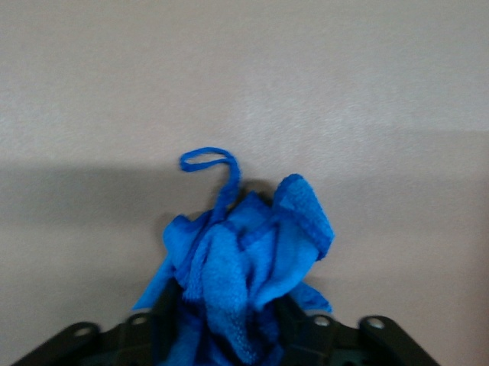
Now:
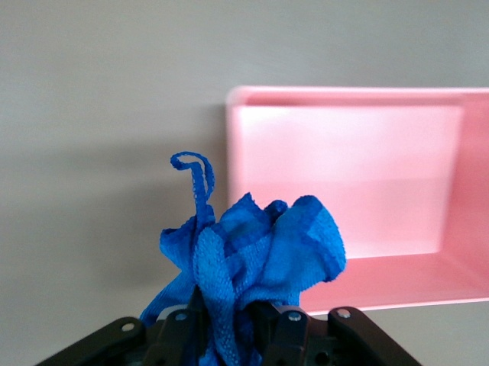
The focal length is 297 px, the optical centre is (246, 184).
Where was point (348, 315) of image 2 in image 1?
on the gripper
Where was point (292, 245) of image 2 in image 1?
moved
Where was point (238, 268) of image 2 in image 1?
moved
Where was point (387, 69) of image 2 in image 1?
out of view
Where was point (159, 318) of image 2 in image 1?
on the gripper
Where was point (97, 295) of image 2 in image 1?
out of view
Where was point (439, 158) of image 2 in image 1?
out of view
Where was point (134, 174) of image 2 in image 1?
[377, 268]
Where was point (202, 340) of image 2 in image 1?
on the gripper
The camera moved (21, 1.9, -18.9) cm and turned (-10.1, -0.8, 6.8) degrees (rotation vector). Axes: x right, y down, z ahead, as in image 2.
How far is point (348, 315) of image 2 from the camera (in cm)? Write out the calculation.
In image 1: it moves with the camera, so can't triangulate
Depth by eye ~ 10.1 cm
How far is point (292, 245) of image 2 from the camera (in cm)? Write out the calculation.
In image 1: it moved, so can't triangulate
Depth by eye ~ 12.1 cm
